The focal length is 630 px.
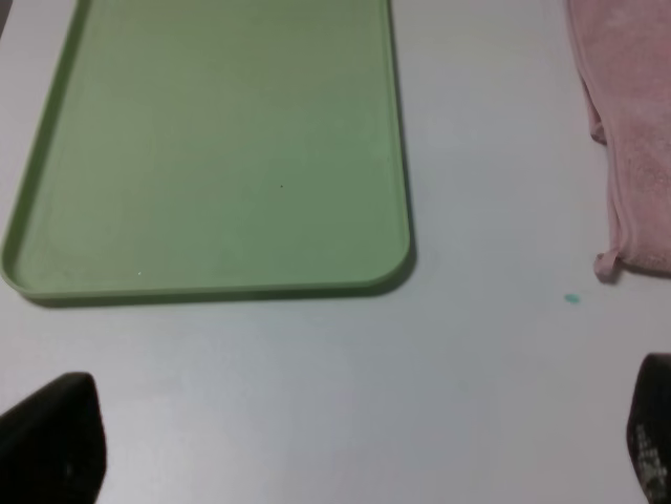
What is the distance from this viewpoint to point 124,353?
0.370 metres

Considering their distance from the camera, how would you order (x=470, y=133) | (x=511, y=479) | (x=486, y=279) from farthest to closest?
(x=470, y=133) > (x=486, y=279) > (x=511, y=479)

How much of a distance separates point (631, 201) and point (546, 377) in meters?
0.129

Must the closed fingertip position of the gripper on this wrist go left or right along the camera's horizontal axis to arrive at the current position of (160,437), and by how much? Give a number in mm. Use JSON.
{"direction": "left", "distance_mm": 100}

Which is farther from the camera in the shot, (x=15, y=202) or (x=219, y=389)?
(x=15, y=202)

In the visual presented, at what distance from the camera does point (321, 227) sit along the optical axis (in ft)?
1.347

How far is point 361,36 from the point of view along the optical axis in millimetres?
507

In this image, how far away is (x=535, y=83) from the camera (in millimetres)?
477

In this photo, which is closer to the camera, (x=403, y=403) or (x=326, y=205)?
(x=403, y=403)

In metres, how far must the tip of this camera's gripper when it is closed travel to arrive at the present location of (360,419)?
0.229

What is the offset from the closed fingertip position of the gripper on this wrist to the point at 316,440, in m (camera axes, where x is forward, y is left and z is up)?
(0.216, 0.017, -0.068)

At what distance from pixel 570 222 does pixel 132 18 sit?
380 millimetres

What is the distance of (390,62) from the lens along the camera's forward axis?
0.482 metres

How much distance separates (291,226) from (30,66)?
26.1 cm

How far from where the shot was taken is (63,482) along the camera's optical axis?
0.107 meters

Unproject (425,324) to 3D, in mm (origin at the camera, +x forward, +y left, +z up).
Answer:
(374, -50, -40)

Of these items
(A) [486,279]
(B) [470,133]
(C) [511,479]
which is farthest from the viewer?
(B) [470,133]

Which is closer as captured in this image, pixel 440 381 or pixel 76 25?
pixel 440 381

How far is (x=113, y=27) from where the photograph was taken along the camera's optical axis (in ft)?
1.705

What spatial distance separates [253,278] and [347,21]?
0.809 ft

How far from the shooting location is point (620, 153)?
41.5cm

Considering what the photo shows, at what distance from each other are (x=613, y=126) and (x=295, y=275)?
9.20 inches

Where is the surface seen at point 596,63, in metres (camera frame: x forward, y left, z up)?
(0.480, -0.191, 0.144)

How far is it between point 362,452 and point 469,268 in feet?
0.429

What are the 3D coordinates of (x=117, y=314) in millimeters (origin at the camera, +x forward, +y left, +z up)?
(383, 134, -35)

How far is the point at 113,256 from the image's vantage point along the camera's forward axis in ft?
1.321

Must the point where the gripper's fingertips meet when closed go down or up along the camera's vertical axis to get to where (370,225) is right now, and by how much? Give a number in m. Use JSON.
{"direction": "up", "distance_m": 0.050}
